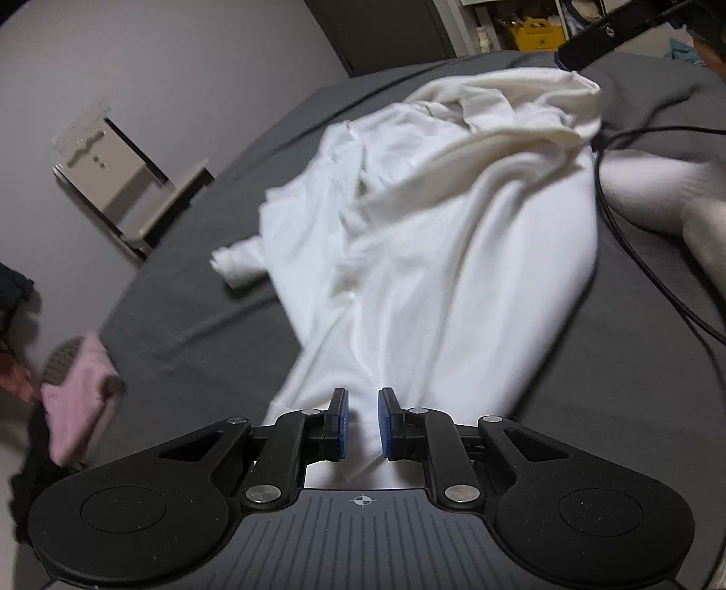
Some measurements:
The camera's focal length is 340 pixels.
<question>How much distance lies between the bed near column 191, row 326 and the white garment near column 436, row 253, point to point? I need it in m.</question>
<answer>About 0.247 m</answer>
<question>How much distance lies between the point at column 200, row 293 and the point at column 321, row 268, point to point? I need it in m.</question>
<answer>About 0.170 m</answer>
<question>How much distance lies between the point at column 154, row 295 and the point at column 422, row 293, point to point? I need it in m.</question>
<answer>About 0.377 m</answer>
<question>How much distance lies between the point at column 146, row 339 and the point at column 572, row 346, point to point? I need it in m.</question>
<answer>About 0.407 m</answer>
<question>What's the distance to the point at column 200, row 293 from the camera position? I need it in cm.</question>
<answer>About 32.7 cm</answer>
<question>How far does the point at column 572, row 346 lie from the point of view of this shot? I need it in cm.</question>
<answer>About 14.9 cm</answer>
